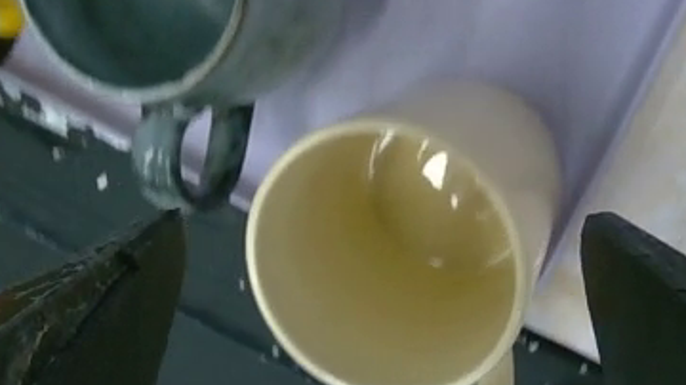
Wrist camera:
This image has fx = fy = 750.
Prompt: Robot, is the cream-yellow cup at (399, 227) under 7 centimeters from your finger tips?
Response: no

